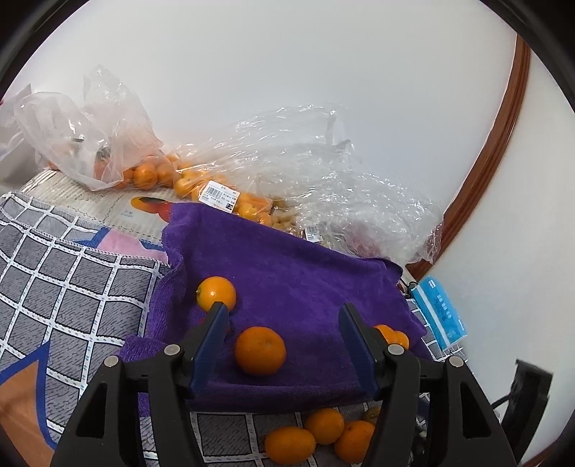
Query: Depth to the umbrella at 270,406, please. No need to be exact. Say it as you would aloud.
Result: no umbrella in this image
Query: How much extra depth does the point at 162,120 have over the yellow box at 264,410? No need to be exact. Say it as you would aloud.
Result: no yellow box in view
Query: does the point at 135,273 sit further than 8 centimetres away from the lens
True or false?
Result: true
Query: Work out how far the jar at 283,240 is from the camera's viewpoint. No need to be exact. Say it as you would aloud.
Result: no jar in this image
